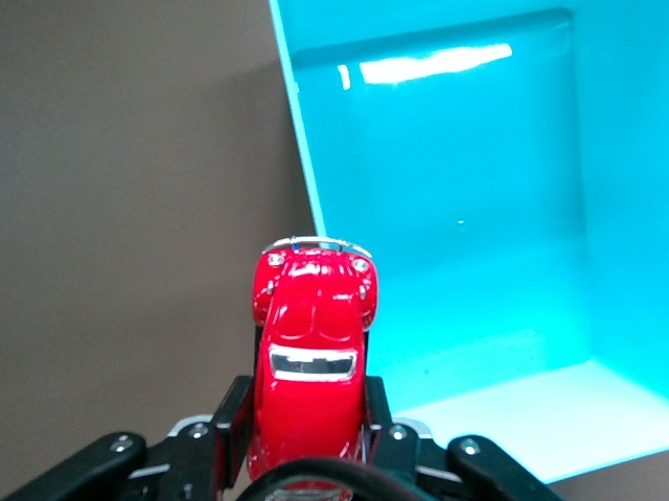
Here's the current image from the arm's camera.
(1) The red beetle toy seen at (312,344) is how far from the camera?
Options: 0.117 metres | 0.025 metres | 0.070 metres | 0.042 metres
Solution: 0.117 metres
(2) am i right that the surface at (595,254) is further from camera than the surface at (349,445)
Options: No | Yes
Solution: Yes
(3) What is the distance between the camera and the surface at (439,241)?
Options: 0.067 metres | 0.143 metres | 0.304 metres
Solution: 0.304 metres
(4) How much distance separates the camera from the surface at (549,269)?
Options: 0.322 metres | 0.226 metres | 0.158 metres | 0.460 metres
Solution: 0.322 metres
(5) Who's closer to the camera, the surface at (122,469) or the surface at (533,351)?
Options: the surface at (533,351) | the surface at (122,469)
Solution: the surface at (122,469)
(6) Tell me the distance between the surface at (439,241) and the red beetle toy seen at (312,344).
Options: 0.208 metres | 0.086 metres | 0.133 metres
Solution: 0.208 metres
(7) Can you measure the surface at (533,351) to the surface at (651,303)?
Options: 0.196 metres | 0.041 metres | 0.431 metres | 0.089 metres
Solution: 0.089 metres
